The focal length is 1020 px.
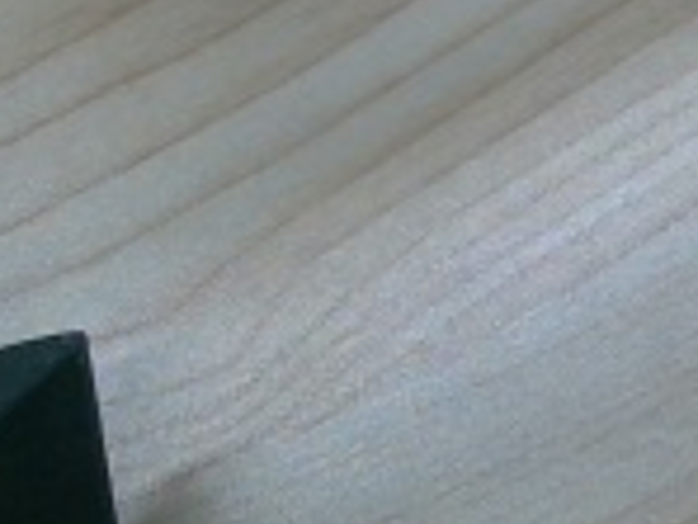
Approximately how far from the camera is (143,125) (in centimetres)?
16.1

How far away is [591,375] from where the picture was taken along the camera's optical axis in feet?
0.429

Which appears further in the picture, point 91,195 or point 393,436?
point 91,195

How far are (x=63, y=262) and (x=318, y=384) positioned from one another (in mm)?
41

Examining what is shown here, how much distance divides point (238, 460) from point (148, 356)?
20 mm

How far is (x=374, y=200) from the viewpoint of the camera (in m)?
0.149

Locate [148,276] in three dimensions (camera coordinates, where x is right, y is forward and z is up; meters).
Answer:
(-0.027, 0.147, -0.002)

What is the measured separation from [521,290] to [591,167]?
0.023 m

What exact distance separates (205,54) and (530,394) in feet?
0.248

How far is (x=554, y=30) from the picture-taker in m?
0.162

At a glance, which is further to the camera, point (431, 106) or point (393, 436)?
point (431, 106)

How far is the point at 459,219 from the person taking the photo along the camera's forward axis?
0.146 metres

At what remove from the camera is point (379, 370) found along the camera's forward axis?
135mm

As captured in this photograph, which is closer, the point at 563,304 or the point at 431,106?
the point at 563,304

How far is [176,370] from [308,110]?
0.148 ft

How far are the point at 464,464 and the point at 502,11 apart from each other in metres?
0.076

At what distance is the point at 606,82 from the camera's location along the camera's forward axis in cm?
15.6

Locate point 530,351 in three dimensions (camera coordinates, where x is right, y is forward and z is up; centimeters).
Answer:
(2.4, 13.4, -1.2)

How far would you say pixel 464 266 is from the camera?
0.465 ft

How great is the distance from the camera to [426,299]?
0.140 meters

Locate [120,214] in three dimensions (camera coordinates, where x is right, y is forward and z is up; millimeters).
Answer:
(-31, 153, 6)
